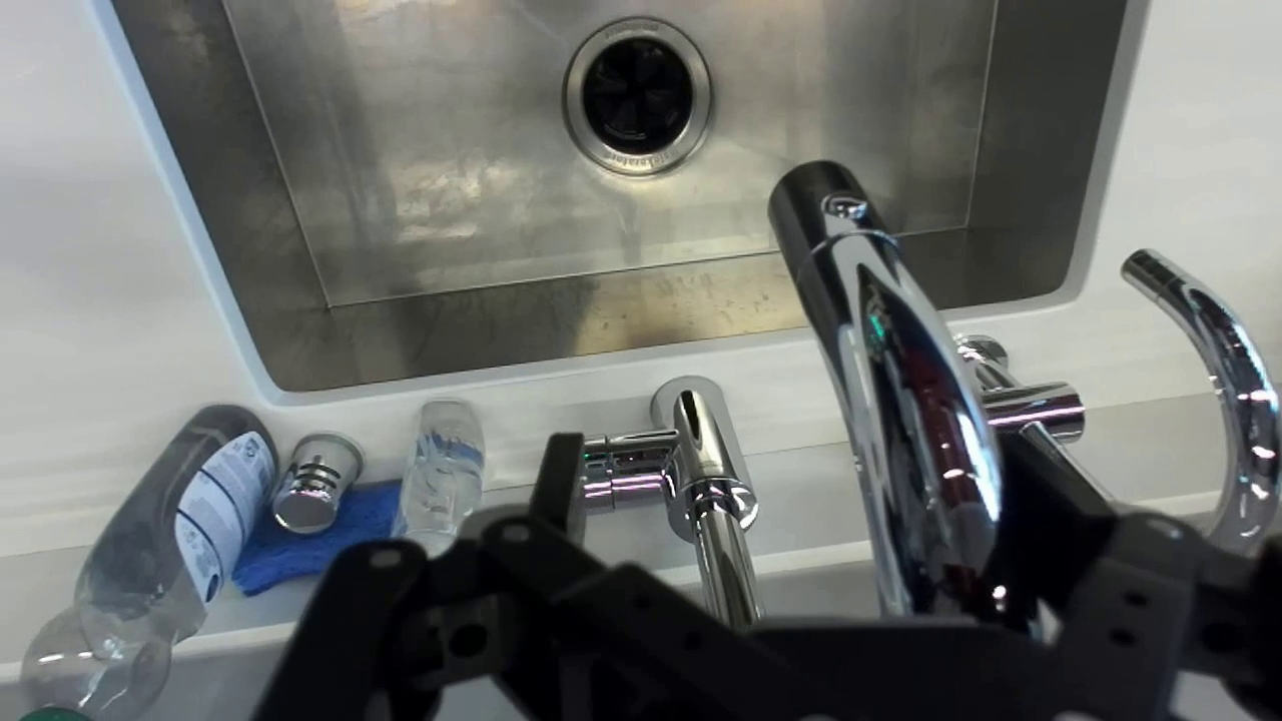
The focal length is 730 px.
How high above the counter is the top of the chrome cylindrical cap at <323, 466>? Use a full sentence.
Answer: The top of the chrome cylindrical cap at <323, 466> is 5.7 centimeters above the counter.
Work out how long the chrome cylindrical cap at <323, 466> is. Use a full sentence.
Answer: The object referred to as the chrome cylindrical cap at <323, 466> is roughly 6.9 centimeters long.
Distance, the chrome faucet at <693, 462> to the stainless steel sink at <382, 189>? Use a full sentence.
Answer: The Euclidean distance from the chrome faucet at <693, 462> to the stainless steel sink at <382, 189> measures 35.1 centimeters.
